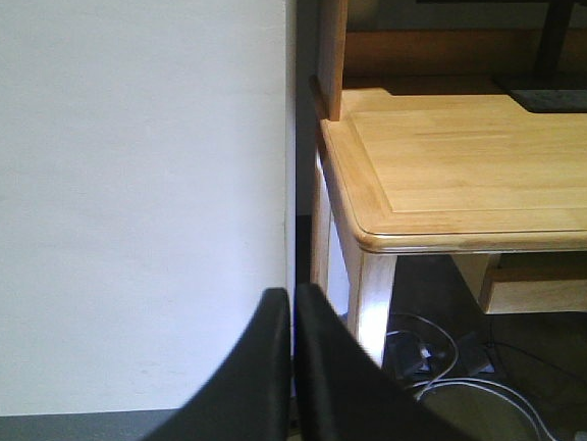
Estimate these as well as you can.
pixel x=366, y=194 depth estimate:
22 inches.
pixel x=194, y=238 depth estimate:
32 inches.
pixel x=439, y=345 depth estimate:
55 inches.
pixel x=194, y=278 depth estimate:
34 inches.
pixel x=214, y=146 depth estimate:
29 inches.
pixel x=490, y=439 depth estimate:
46 inches.
